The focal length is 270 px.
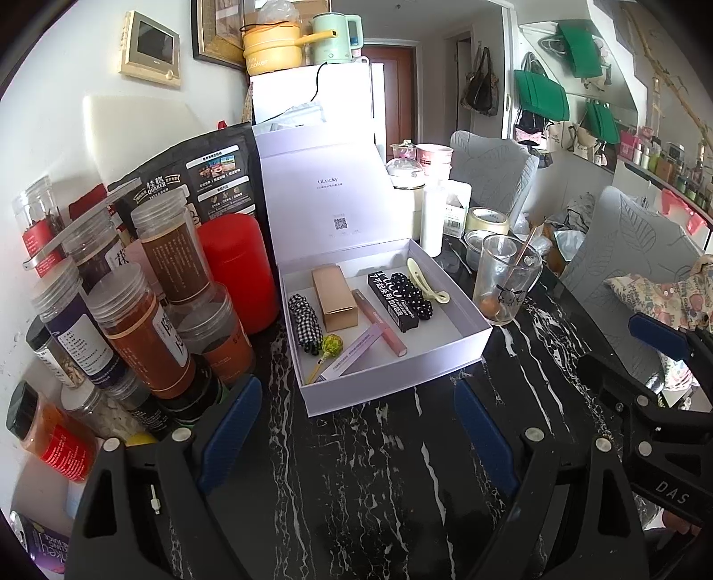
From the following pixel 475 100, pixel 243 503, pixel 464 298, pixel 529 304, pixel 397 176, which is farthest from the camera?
pixel 475 100

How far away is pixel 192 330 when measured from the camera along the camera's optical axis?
0.769 ft

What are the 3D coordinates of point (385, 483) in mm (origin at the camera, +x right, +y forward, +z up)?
(29, 218, -172)

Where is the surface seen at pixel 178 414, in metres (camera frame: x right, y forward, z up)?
(-0.167, 0.204, -0.106)

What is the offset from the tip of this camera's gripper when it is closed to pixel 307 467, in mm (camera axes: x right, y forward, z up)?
(-47, 102, -129)

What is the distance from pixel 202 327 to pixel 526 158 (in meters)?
0.756

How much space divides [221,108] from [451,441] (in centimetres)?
105.5

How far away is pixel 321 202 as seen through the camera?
0.428 meters

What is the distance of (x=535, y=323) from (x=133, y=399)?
0.530 metres

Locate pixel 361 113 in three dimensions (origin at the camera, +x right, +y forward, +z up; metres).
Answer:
(0.025, 0.871, 0.726)

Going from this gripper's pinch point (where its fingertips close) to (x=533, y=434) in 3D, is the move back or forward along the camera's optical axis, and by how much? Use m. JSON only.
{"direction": "back", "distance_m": 0.064}

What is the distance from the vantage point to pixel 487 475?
209 millimetres

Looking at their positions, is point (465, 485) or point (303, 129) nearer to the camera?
point (465, 485)

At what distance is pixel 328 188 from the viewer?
43.6 cm

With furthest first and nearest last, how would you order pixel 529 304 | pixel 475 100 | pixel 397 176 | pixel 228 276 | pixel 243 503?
pixel 475 100 → pixel 397 176 → pixel 529 304 → pixel 228 276 → pixel 243 503

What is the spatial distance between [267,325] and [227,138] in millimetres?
291

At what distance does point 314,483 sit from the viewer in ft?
0.721

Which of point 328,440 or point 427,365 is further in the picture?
point 427,365

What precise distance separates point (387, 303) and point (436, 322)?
74 mm

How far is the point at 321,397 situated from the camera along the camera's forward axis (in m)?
0.259

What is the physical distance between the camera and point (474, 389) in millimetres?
97

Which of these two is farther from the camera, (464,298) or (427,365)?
(464,298)

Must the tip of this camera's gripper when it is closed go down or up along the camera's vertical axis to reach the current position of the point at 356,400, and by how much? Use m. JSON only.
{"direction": "down", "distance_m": 0.072}

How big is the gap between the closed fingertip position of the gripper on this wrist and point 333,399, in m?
0.154

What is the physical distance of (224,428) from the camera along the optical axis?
76mm

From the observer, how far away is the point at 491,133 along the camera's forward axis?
1674mm

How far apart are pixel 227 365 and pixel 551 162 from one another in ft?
7.961
